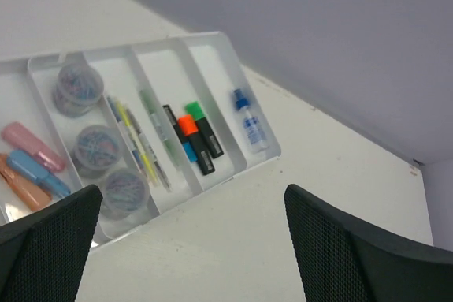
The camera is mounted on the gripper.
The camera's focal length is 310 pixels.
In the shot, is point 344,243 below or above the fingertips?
Below.
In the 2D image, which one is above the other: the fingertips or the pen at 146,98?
The pen at 146,98.
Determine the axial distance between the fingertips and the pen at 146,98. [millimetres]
322 millimetres.
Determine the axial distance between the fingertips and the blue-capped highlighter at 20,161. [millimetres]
160 millimetres.
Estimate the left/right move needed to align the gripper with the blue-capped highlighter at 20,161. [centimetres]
22 centimetres to the left.
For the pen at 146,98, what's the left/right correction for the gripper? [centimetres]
9 centimetres to the left.
